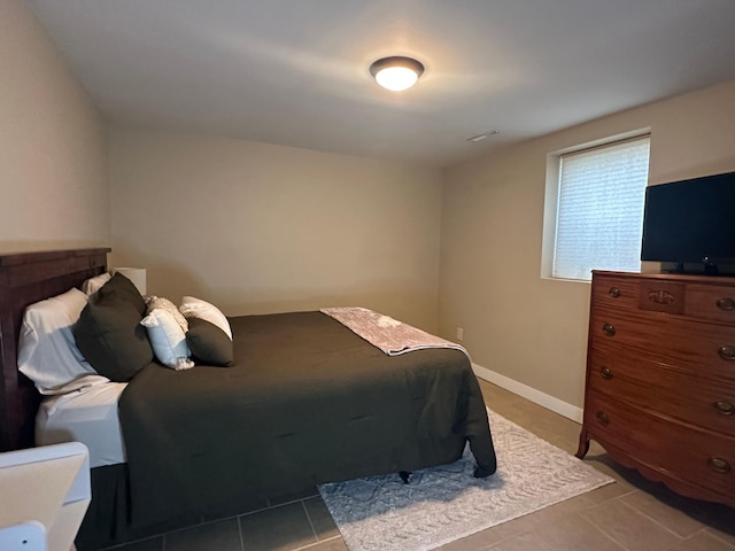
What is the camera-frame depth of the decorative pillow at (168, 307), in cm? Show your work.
Edges: (146, 301), (188, 323)
Actual size across the view ≈ 28.6 cm
Apparent size = √((188 − 146)² + (323 − 301)²) = 47 px
Focal length ≈ 350 px
Depth = focal length × actual size / apparent size = 350 × 28.6 / 47 = 213.0 cm
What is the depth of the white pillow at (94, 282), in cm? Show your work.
Edges: (83, 292), (109, 272)
Actual size across the view ≈ 19.0 cm
Apparent size = √((109 − 83)² + (292 − 272)²) = 33 px
Depth = focal length × actual size / apparent size = 350 × 19.0 / 33 = 201.5 cm
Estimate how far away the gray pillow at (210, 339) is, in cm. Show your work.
Edges: (208, 321), (208, 365)
Actual size across the view ≈ 22.6 cm
Apparent size = 365 − 321 = 44 px
Depth = focal length × actual size / apparent size = 350 × 22.6 / 44 = 179.8 cm
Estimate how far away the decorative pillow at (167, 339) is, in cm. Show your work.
Edges: (154, 309), (180, 370)
Actual size across the view ≈ 33.0 cm
Apparent size = √((180 − 154)² + (370 − 309)²) = 66 px
Depth = focal length × actual size / apparent size = 350 × 33.0 / 66 = 175.0 cm
